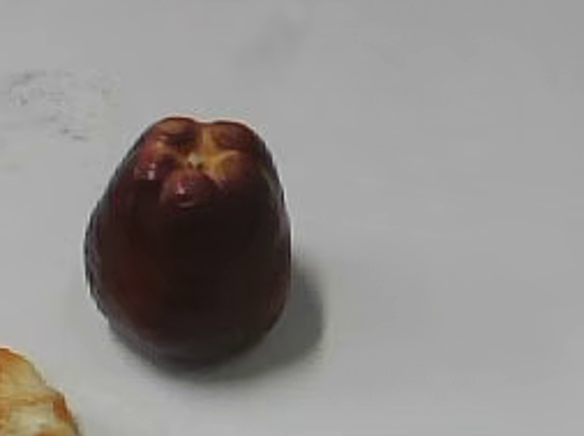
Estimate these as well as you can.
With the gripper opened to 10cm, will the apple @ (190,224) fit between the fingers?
Yes.
